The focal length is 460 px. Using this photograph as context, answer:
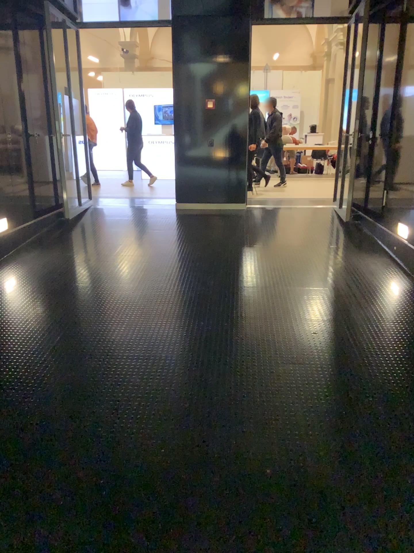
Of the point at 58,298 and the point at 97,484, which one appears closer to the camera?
the point at 97,484

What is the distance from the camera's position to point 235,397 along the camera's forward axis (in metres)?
2.50

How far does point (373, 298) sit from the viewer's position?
3.70m

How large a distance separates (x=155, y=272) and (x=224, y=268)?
655mm

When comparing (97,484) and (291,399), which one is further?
(291,399)

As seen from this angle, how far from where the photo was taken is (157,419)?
2.33 m

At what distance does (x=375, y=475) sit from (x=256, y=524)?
58 centimetres

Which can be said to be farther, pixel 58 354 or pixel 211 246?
pixel 211 246

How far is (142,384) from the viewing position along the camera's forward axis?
2.62m

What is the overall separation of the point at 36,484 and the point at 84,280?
238 centimetres

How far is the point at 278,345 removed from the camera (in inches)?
119

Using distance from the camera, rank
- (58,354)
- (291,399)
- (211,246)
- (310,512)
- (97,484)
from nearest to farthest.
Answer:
(310,512), (97,484), (291,399), (58,354), (211,246)

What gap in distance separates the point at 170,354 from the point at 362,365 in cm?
119

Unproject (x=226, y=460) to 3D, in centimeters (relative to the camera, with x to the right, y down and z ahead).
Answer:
(8, 83, 206)

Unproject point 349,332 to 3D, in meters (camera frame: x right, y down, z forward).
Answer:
(0.98, 0.40, 3.18)

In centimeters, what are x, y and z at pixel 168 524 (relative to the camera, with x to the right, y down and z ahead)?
(-15, 95, 174)

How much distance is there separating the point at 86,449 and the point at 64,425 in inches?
8.9

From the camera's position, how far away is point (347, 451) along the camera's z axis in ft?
6.88

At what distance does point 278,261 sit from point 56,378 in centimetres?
255

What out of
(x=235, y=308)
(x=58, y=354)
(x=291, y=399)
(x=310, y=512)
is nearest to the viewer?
(x=310, y=512)

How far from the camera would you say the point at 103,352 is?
9.69 ft

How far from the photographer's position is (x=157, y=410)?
7.86 ft

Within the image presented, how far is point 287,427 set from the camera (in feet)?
7.43
